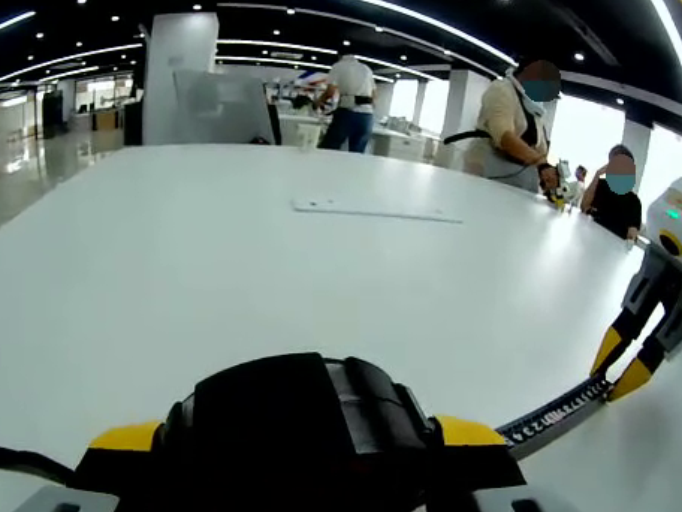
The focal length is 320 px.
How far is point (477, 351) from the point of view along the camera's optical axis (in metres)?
0.24

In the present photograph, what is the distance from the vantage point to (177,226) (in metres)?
0.36

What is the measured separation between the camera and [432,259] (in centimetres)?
39.1

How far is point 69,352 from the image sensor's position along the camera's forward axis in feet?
0.51

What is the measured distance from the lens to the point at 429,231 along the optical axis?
490 mm

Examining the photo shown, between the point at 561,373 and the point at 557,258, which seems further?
the point at 557,258

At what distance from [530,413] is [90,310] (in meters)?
0.36

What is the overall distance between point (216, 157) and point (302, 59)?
658.3 cm

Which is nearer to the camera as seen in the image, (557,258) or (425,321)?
(425,321)

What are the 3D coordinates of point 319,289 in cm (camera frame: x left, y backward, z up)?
(2.0, -28.7, -3.1)

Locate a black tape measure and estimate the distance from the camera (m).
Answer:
(290, 446), 0.064 m

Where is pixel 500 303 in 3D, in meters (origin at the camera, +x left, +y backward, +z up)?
(-0.180, -0.319, -0.050)

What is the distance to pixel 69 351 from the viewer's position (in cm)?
15.6

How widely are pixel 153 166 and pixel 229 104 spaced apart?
26.10 inches

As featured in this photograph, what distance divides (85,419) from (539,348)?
1.204 ft

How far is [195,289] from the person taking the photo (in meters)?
0.25

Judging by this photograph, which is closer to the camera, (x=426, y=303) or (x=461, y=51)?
(x=426, y=303)

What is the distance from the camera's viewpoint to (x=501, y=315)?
298 millimetres
